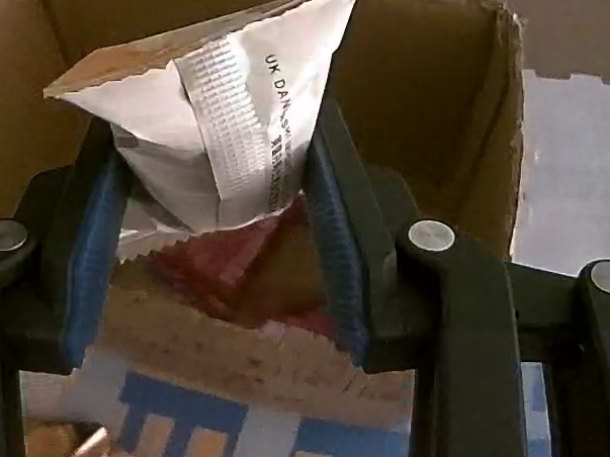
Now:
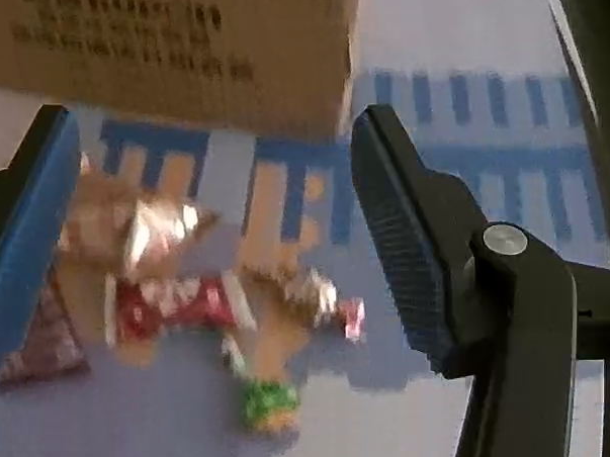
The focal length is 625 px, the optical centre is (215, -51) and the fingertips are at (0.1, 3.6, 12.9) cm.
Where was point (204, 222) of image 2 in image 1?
out of view
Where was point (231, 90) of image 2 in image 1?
[280, 357]
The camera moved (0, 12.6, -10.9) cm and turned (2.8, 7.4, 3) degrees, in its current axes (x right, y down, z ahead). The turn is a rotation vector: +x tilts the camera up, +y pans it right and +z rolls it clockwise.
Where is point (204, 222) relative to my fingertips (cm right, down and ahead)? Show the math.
Match in image 1: out of view, so can't triangulate
Depth ≈ 28.1 cm
Right of the camera ≈ -0.5 cm
Down from the camera ≈ 13.2 cm
From the fingertips = (right, down, depth) − fingertips = (-0.5, 13.2, 28.1) − (0.1, 3.6, 12.9) = (-0.6, 9.6, 15.2) cm
Would the fingertips close on that exact spot? no
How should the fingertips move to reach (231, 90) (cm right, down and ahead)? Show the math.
Match in image 1: (280, 357)
Lens distortion: too large to triangulate
Depth ≈ 31.5 cm
Right of the camera = (x − centre x) × depth ÷ focal length = (231 − 215) × 31.5 ÷ 625 = 0.8 cm
Down from the camera = (y − centre y) × depth ÷ focal length = (90 − (-51)) × 31.5 ÷ 625 = 7.1 cm
From the fingertips = (right, down, depth) − fingertips = (0.8, 7.1, 31.5) − (0.1, 3.6, 12.9) = (0.7, 3.5, 18.6) cm
Would the fingertips close on that exact spot? no
